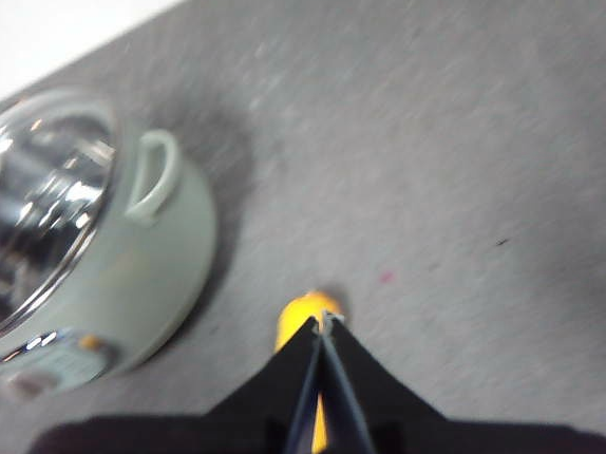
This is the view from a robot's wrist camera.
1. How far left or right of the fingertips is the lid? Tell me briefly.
Roughly 25.8 centimetres to the left for the lid.
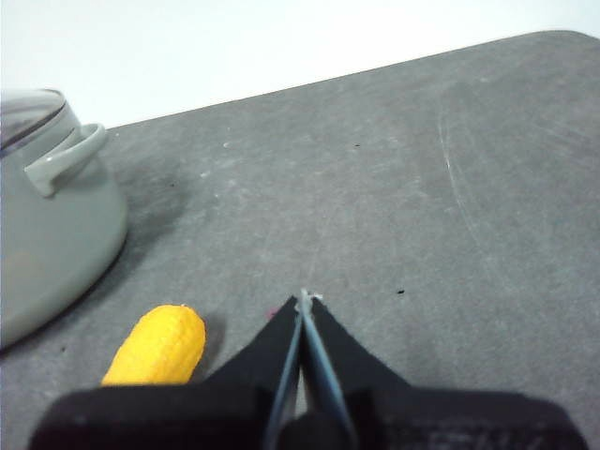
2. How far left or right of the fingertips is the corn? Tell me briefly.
Roughly 7.2 centimetres to the left for the corn.
